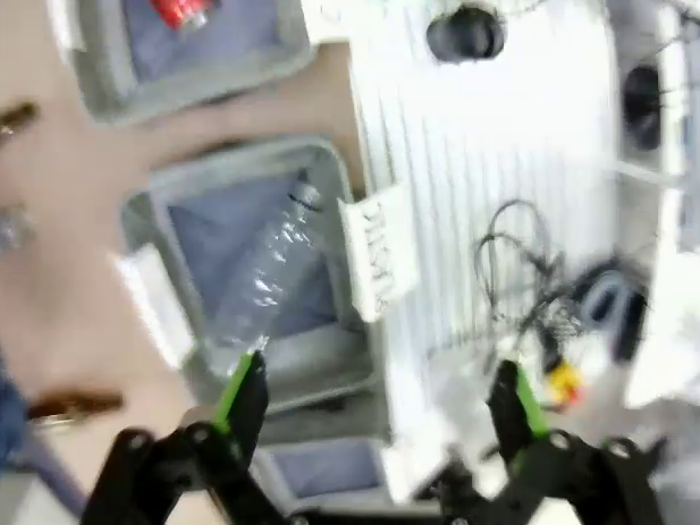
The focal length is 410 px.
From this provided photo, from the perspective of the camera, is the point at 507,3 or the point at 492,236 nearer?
the point at 507,3

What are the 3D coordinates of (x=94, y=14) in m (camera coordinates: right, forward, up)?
(-0.274, 0.322, 0.268)

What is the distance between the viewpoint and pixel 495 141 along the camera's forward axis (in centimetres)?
60.5

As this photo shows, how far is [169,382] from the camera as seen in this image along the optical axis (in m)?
0.525

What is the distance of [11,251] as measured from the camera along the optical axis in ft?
1.389

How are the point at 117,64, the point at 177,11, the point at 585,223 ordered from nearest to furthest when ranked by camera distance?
the point at 177,11, the point at 117,64, the point at 585,223

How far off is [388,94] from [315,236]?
24.6 cm

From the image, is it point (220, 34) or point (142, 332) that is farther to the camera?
point (142, 332)

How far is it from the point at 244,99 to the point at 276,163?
0.274 feet

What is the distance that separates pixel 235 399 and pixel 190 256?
0.384m

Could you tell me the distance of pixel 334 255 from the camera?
479mm

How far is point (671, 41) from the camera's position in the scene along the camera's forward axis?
1.475 ft

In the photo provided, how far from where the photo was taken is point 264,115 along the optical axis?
421mm

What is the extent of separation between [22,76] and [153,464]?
1.690 ft

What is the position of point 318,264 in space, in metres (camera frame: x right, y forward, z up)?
(-0.038, 0.486, -0.003)

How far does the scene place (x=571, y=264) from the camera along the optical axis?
2.309ft

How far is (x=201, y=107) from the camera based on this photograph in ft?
1.336

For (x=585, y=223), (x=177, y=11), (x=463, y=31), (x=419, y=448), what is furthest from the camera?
(x=419, y=448)

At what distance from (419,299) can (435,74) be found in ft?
1.196

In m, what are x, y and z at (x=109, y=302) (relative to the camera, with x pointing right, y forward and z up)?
(-0.313, 0.471, -0.051)

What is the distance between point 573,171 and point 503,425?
0.662 metres

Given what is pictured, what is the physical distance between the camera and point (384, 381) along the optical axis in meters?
0.481

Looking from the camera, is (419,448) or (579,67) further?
(419,448)
